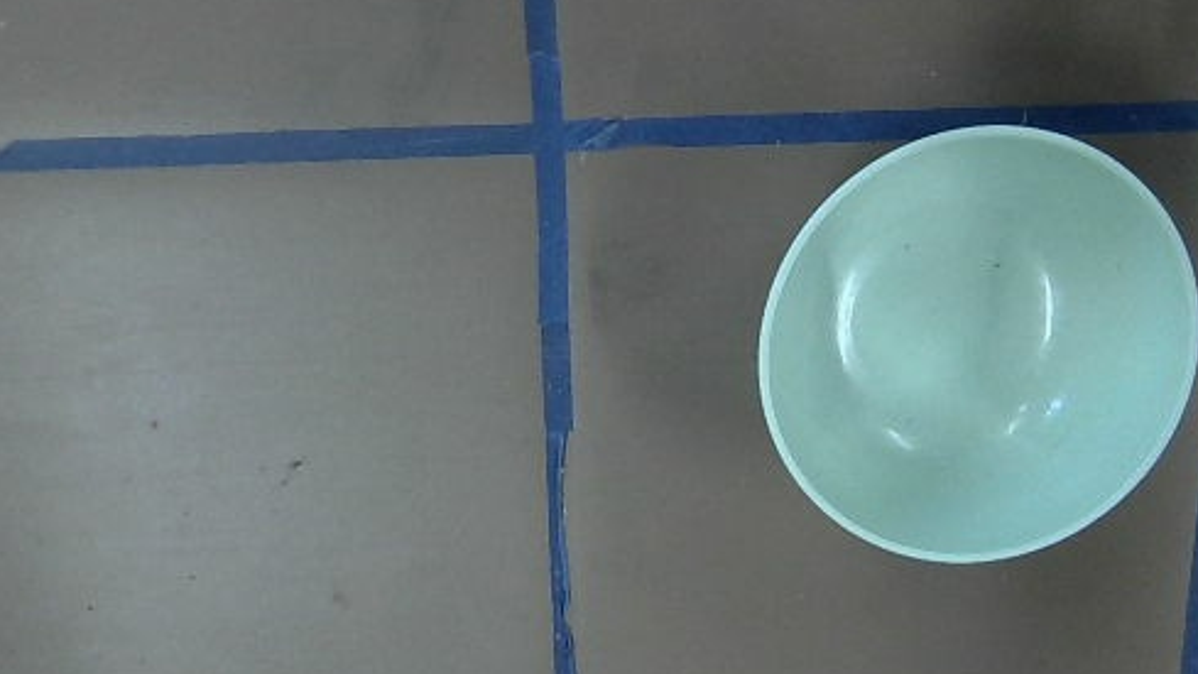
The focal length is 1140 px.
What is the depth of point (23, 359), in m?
0.392
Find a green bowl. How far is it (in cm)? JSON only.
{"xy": [981, 324], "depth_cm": 39.9}
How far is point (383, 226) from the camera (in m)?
0.386
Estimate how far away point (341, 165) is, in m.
0.380
